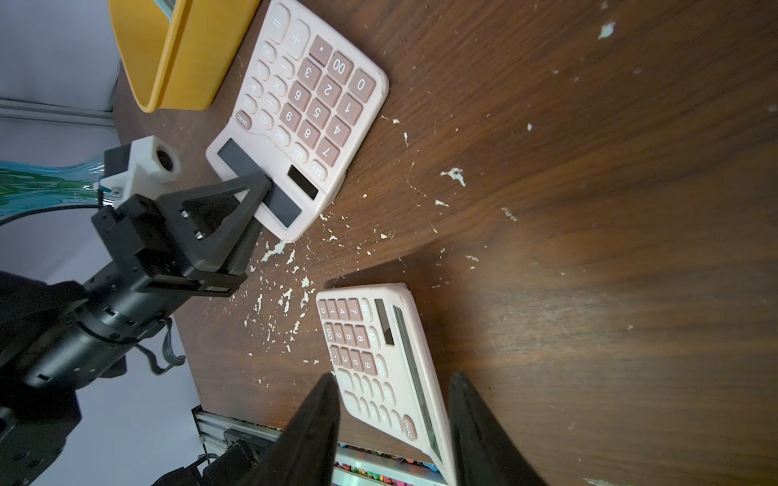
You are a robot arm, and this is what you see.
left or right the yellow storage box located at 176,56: left
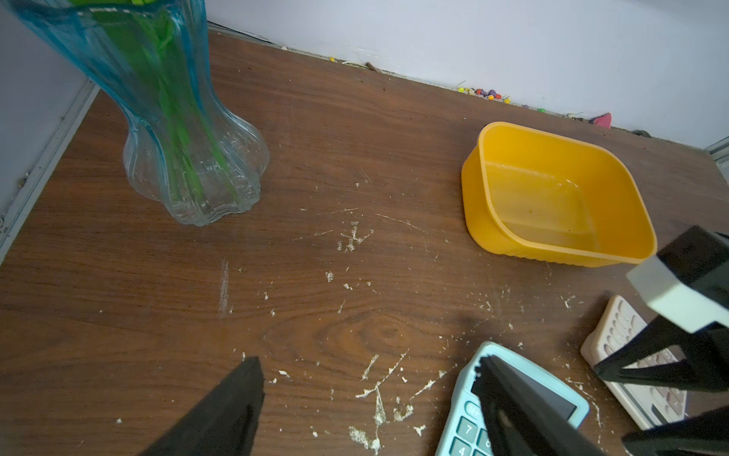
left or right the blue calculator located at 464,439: right
